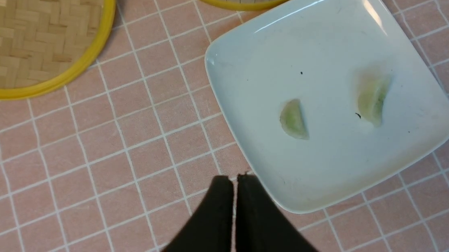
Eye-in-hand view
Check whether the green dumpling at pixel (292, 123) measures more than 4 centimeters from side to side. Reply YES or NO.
NO.
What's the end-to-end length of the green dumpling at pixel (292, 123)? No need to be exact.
Approx. 4 centimeters.
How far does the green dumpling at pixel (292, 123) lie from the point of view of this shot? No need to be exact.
Approx. 43 centimeters.
